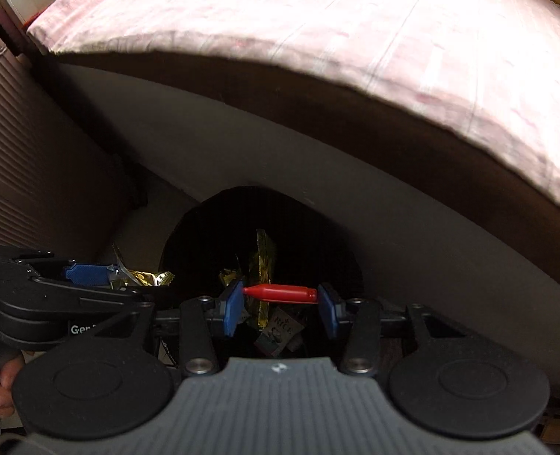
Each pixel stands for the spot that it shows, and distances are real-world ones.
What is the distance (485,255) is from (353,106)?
190 mm

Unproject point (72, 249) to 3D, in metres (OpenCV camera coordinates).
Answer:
(-0.637, 0.072, 0.671)

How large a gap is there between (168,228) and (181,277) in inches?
17.88

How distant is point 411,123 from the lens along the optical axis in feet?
0.309

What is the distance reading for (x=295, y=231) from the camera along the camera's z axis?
39.4 centimetres

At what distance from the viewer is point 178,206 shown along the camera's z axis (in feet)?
2.689

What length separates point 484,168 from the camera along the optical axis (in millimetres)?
87

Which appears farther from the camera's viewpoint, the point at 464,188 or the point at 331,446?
the point at 464,188

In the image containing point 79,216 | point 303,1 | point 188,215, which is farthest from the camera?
point 79,216

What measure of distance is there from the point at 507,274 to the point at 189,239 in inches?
15.82

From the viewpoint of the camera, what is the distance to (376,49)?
98 mm

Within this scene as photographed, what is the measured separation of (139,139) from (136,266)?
40.7 cm

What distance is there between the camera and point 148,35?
0.132m

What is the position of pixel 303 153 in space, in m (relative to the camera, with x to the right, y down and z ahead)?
(0.021, -0.067, 0.241)

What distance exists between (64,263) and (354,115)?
0.730ft

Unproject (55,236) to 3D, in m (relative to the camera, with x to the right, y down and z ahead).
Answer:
(-0.641, 0.031, 0.593)

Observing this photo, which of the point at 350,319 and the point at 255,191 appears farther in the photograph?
the point at 255,191

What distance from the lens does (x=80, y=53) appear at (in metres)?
0.167

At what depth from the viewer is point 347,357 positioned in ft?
0.200

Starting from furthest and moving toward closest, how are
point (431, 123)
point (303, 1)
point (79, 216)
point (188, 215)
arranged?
point (79, 216) → point (188, 215) → point (303, 1) → point (431, 123)

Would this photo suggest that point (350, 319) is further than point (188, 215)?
No

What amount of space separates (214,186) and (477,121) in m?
0.502

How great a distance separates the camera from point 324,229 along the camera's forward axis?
0.341 meters
